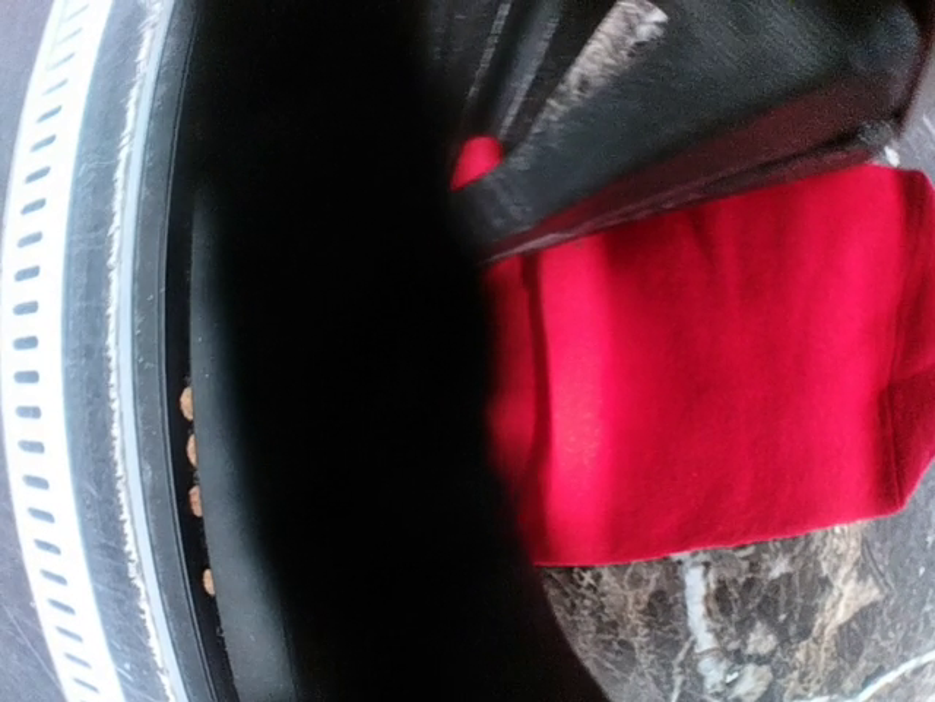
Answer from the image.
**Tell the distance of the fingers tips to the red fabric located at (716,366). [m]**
0.058

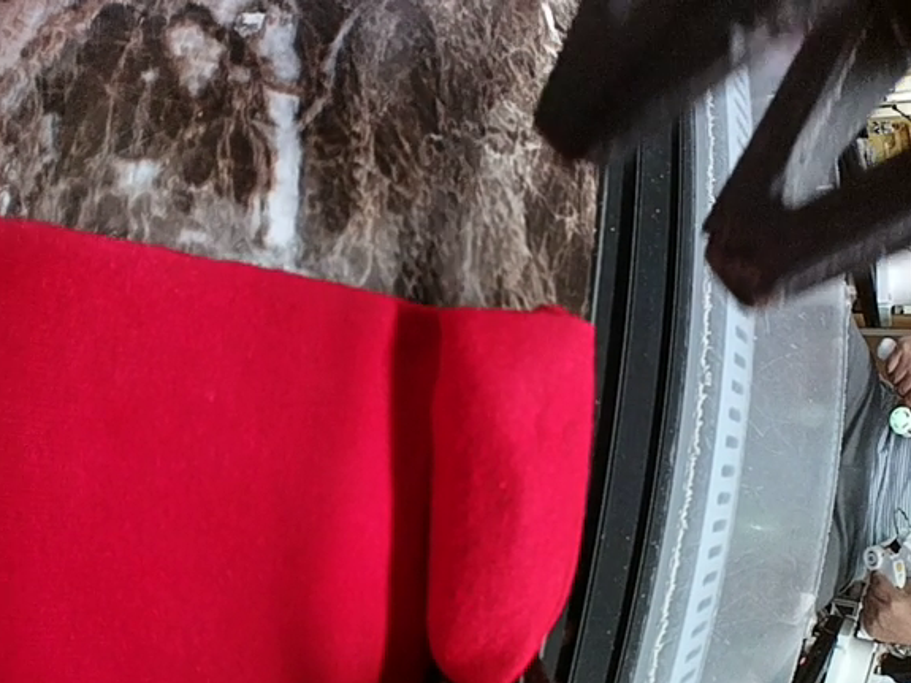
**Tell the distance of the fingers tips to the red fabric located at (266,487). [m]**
0.054

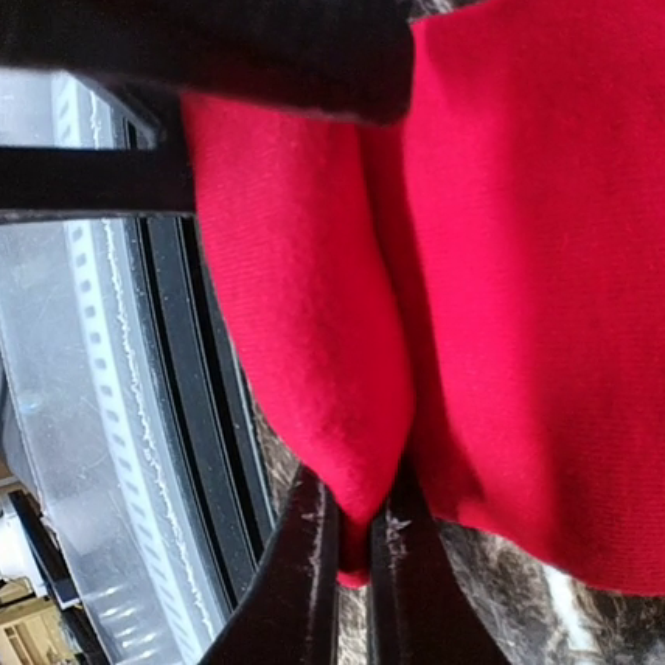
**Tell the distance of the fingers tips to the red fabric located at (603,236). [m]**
0.052

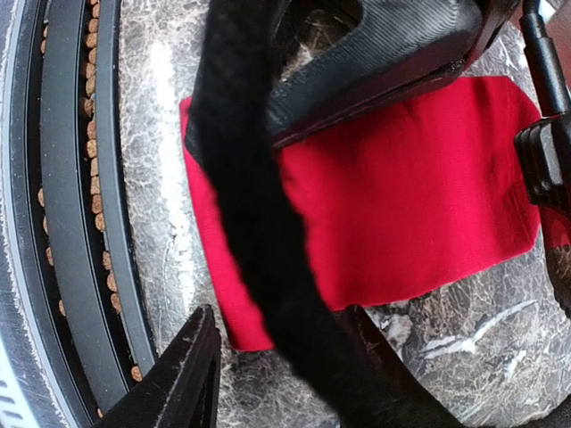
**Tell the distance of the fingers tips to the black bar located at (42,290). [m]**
0.105

